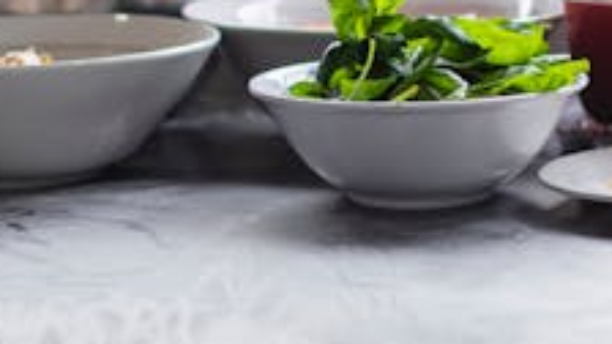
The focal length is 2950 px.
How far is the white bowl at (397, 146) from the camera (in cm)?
132.4
